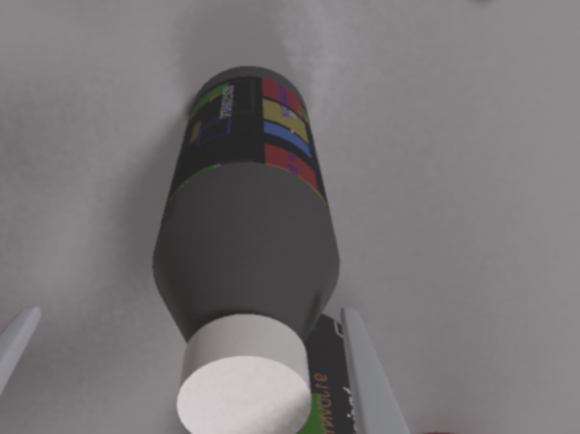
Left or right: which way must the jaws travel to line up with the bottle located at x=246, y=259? right
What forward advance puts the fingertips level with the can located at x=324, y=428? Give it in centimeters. about 6.7 cm
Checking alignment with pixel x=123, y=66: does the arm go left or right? left
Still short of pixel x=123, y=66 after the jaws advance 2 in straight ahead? yes
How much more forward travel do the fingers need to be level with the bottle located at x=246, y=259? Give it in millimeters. about 10 mm
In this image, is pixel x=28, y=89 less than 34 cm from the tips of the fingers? yes
